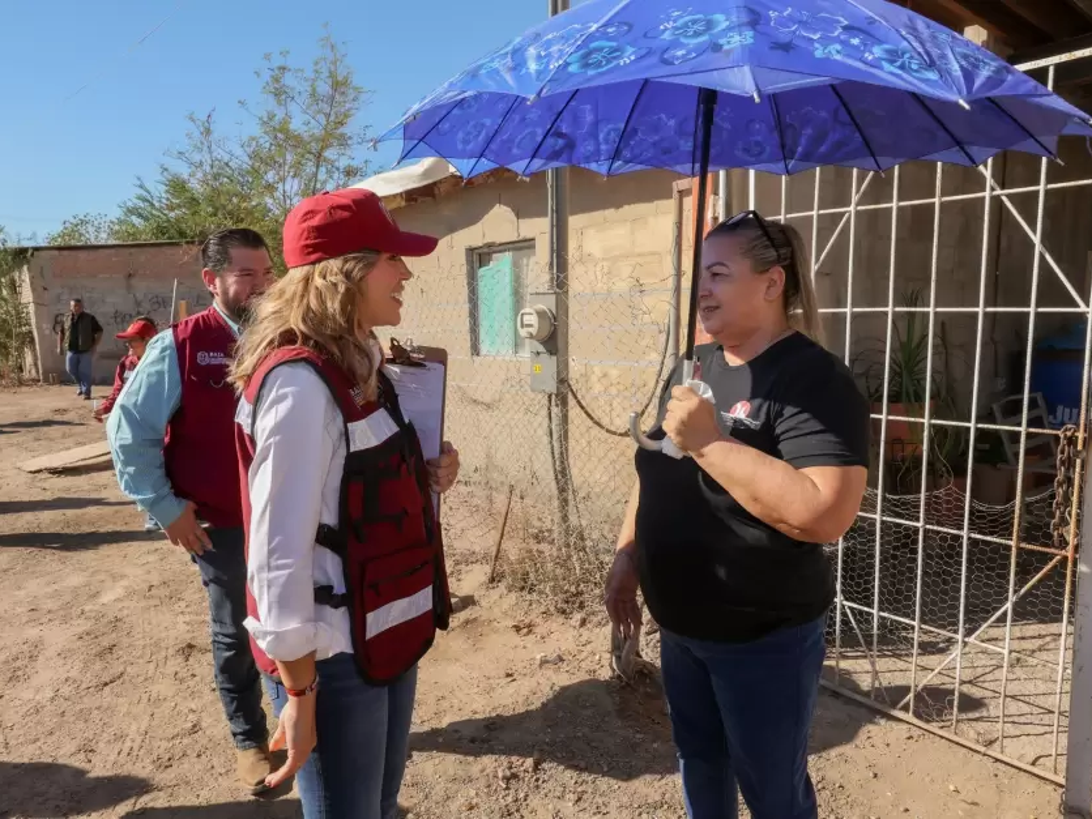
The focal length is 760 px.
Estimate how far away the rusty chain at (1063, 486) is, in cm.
233.2
